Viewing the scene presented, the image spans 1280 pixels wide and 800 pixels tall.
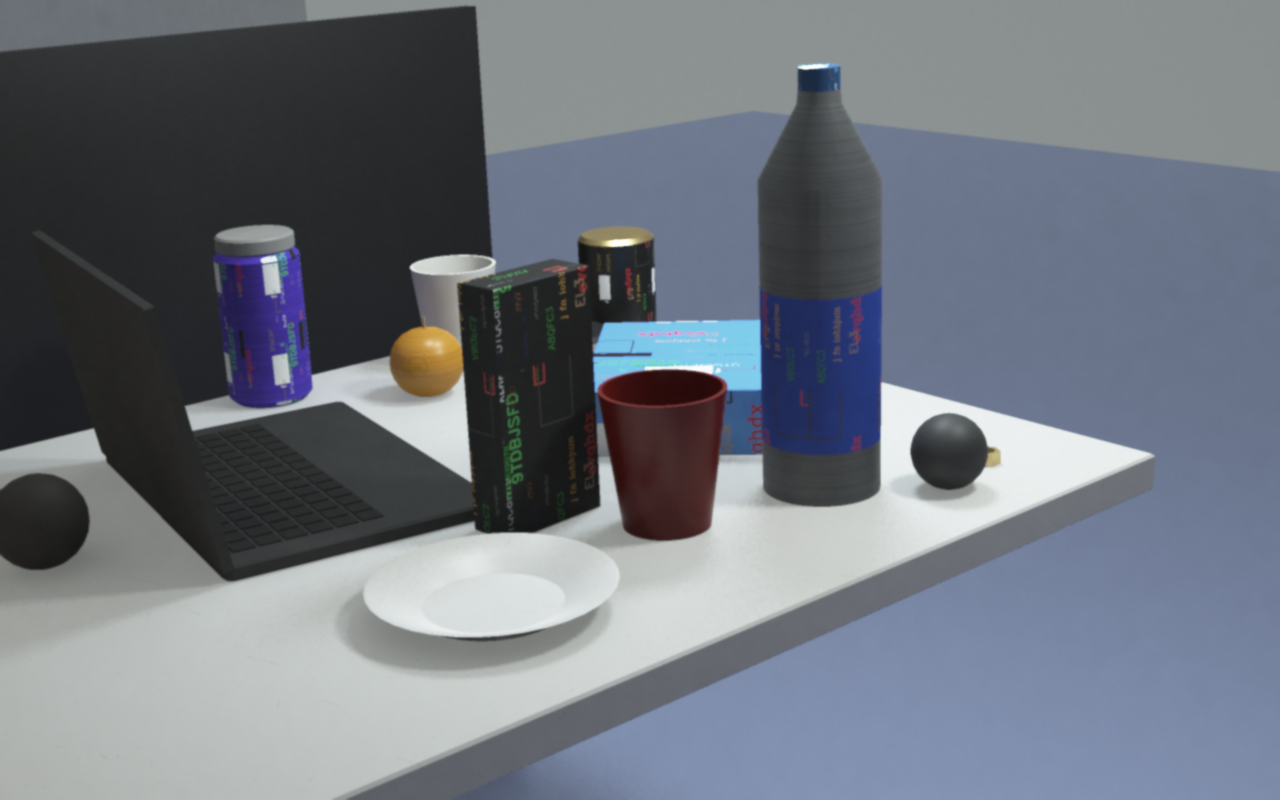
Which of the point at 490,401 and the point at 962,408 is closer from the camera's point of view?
the point at 490,401

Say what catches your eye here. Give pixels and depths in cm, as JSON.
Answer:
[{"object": "ball", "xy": [41, 521], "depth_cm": 113.2}, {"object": "plate", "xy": [491, 585], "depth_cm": 110.2}]

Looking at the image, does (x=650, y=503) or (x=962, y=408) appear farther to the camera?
(x=962, y=408)

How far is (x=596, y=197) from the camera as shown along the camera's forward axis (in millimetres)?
5806

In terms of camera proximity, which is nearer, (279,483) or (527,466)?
(527,466)

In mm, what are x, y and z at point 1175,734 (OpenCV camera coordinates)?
(684, 427, 2153)

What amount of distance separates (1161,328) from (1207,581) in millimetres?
1480

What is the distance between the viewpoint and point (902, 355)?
150.79 inches

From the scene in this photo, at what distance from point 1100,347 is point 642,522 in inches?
112.72

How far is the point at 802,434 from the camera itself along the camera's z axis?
1210 mm

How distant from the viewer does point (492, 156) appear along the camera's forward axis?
6.727 metres

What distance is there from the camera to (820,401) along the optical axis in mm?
1199

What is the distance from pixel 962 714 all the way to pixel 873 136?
4.873m

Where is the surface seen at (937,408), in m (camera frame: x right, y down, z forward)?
(0.252, 0.007, 1.430)

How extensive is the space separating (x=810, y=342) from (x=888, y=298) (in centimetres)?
319.1

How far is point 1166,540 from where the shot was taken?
275.4 cm

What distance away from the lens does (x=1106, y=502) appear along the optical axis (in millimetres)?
1272

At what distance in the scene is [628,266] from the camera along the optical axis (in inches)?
63.24
